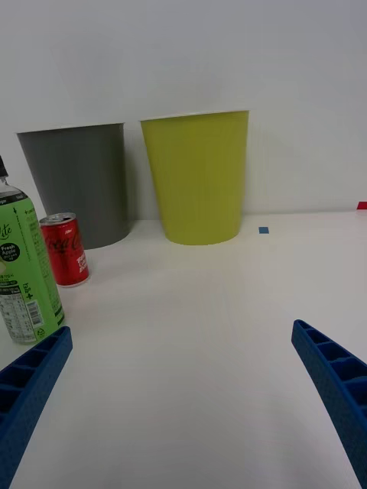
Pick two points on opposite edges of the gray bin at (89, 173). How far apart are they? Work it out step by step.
Real size ~ 16.5 cm
Edges: (39, 192), (126, 184)
Size in the image = sqrt((126 - 39)**2 + (192 - 184)**2) = 87 px
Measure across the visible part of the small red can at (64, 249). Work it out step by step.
Real size ~ 11.1 cm
Edges: (56, 214), (74, 285)
Size in the image = sqrt((74 - 56)**2 + (285 - 214)**2) = 73 px
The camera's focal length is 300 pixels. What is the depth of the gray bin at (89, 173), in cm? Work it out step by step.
Depth = focal length * real size / size in the image = 300 * 16.5 / 87 = 56.9 cm
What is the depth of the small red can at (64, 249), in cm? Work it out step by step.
Depth = focal length * real size / size in the image = 300 * 11.1 / 73 = 45.6 cm
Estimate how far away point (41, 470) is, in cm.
21.6
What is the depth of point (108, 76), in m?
0.62
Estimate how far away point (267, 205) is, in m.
0.71
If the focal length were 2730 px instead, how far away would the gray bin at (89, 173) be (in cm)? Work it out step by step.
Depth = focal length * real size / size in the image = 2730 * 16.5 / 87 = 517.8 cm
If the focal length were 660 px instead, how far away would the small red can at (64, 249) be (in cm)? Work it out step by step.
Depth = focal length * real size / size in the image = 660 * 11.1 / 73 = 100.4 cm
